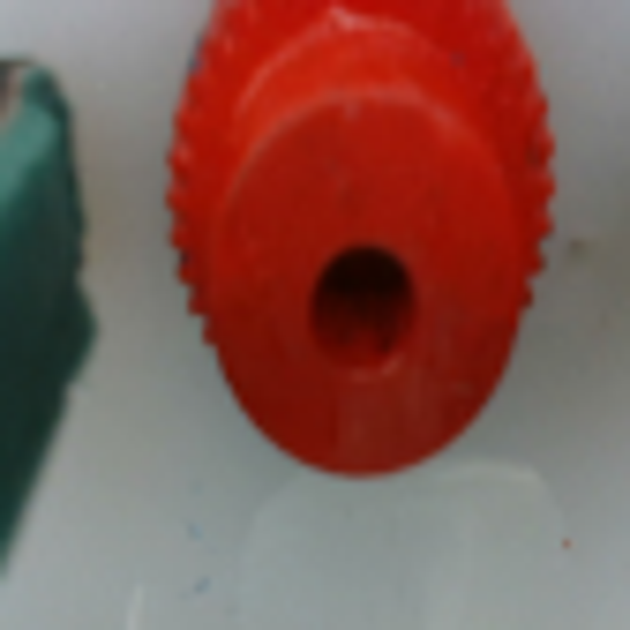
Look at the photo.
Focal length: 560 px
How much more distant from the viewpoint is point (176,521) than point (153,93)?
~5.9 centimetres
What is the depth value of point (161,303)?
~21.1 centimetres
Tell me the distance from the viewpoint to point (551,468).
~22.9 centimetres
